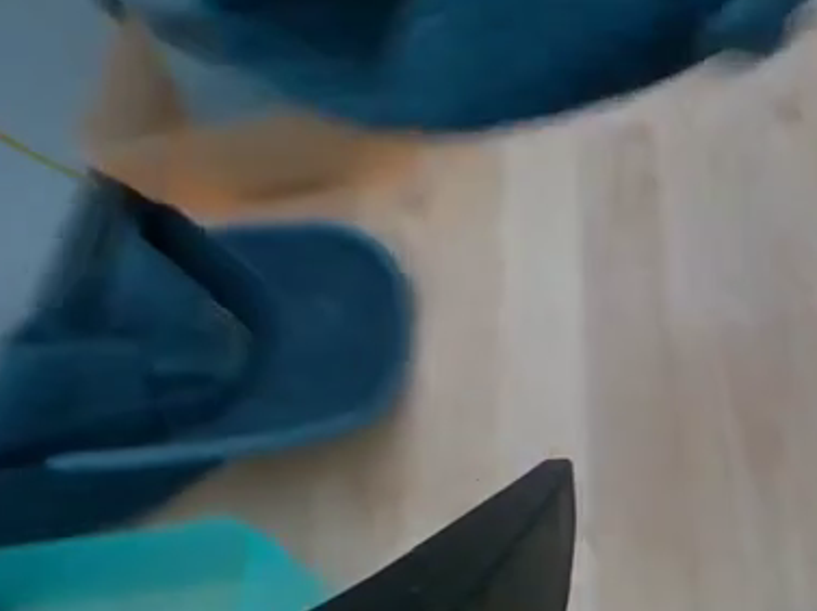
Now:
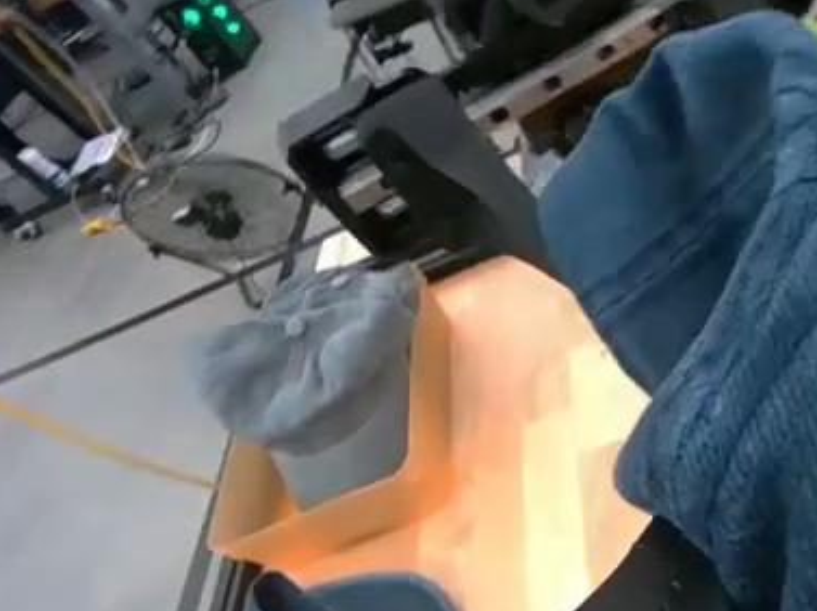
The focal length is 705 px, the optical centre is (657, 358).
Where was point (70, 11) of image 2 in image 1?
out of view
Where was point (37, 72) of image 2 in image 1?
out of view
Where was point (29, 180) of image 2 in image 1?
out of view
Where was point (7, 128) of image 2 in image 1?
out of view
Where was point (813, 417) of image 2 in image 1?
moved
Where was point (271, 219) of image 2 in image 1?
out of view
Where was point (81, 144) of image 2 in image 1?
out of view
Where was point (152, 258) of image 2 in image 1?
out of view
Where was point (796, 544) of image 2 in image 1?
on the gripper
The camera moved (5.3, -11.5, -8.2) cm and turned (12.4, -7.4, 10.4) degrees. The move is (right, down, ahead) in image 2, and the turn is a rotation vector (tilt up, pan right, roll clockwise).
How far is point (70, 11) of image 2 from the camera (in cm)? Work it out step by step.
Match in image 1: out of view, so can't triangulate
Estimated depth ≈ 394.9 cm
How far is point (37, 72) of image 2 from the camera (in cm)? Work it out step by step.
Match in image 1: out of view, so can't triangulate
Estimated depth ≈ 376.7 cm
